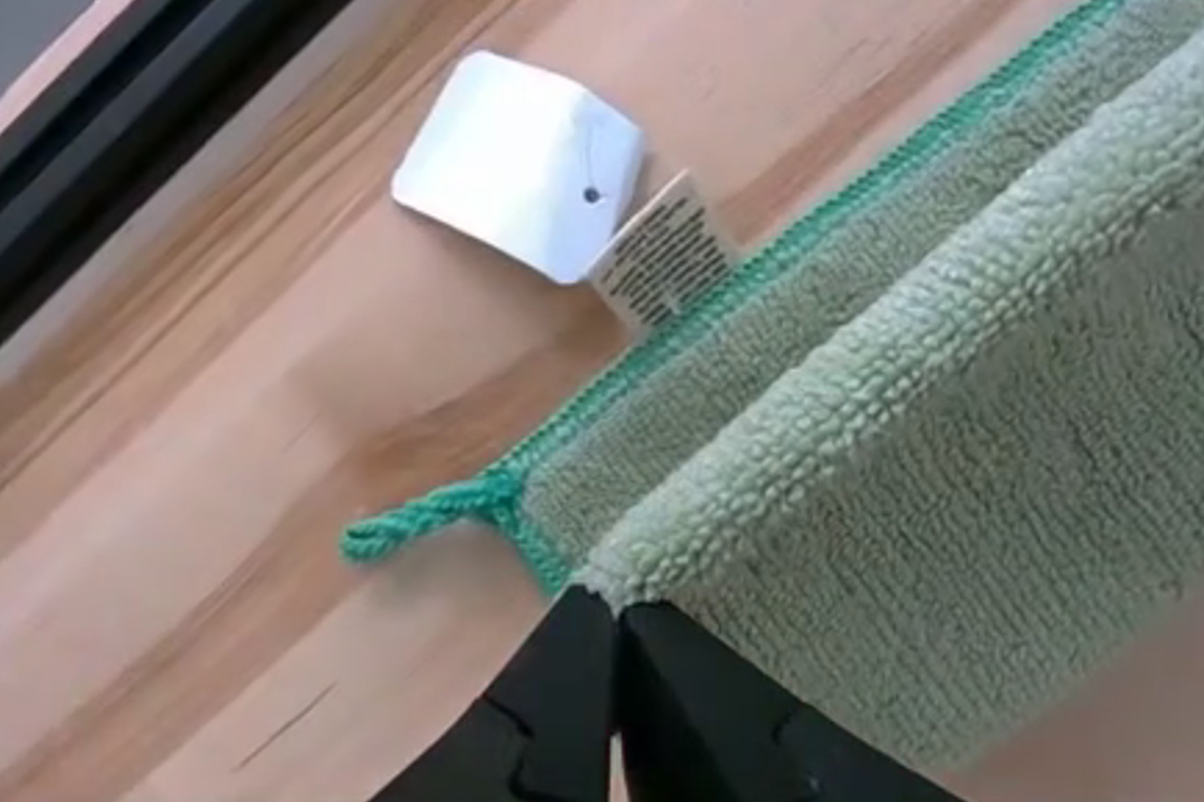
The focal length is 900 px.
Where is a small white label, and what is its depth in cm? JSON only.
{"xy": [664, 262], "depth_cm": 16.1}
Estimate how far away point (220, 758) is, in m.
0.180
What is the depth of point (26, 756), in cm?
18.7
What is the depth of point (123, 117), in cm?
17.4
